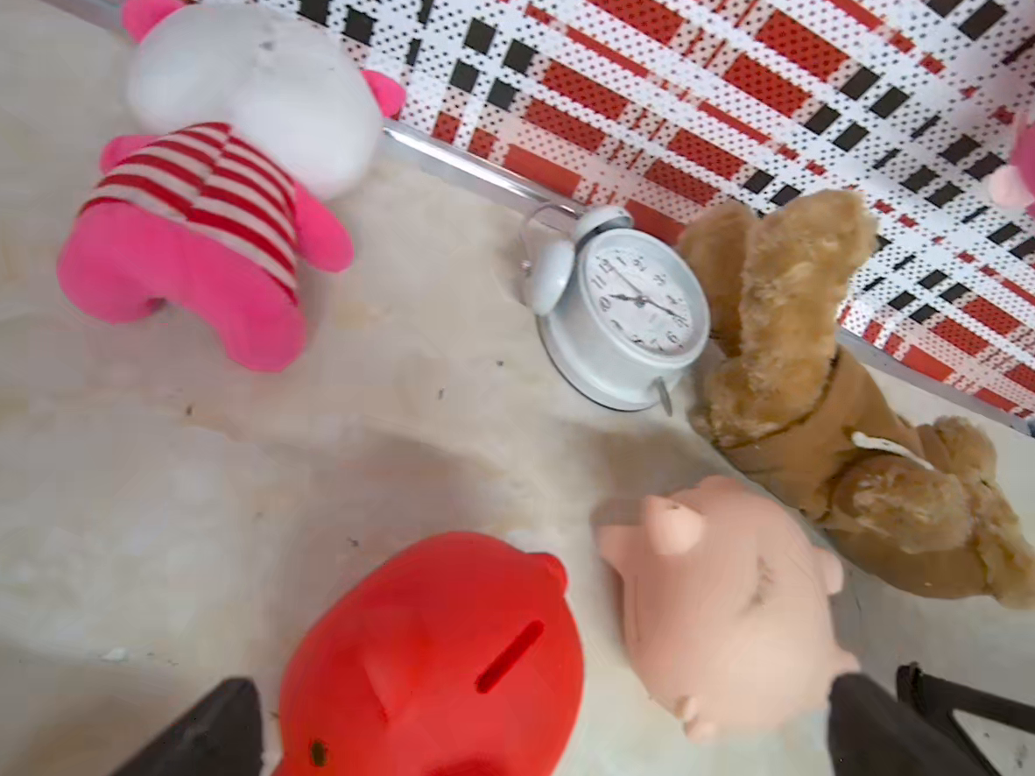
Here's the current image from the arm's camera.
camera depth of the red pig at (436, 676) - 7.5 inches
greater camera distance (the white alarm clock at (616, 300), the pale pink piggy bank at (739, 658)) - the white alarm clock
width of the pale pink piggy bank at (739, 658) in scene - 4.6 inches
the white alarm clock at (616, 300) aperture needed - 4.5 inches
